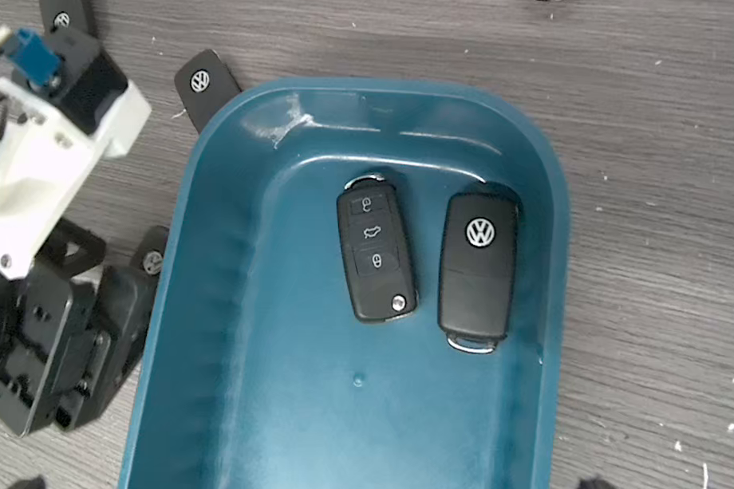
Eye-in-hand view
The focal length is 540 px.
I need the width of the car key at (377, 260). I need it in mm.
Roughly 32 mm
